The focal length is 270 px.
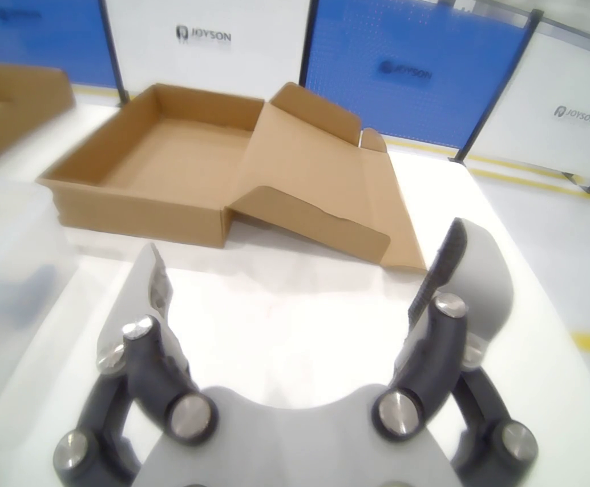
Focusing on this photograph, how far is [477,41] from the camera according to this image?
1.793 meters

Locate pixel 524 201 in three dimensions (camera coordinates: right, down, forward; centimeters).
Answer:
(191.5, -34.5, 217.1)

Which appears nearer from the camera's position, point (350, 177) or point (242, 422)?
point (242, 422)

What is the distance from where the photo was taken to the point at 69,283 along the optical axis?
0.289 meters

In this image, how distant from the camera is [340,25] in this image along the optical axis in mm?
1799

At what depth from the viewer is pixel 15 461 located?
0.622ft

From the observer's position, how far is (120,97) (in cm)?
231.1

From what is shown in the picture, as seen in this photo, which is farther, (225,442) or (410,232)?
(410,232)

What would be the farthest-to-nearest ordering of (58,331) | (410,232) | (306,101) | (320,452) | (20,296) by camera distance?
(306,101) > (410,232) > (58,331) > (20,296) > (320,452)

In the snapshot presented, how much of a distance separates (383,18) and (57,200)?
2.249 meters

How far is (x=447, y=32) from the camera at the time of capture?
176.9 cm

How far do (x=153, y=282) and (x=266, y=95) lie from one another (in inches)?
96.63

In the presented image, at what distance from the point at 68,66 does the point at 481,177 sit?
3.651 meters

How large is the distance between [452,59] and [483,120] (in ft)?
2.022

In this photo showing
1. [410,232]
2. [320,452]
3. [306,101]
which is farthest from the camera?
[306,101]

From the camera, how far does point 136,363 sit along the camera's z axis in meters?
0.072

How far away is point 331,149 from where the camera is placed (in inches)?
19.50

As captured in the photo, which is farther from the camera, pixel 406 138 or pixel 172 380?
pixel 406 138

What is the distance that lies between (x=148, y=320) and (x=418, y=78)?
2.512m

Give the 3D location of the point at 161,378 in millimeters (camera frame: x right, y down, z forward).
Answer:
(-33, 33, 68)

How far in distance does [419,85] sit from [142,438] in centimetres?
253.3

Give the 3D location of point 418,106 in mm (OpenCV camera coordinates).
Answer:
(1004, -1118, 2156)

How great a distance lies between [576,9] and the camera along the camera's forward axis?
1589mm
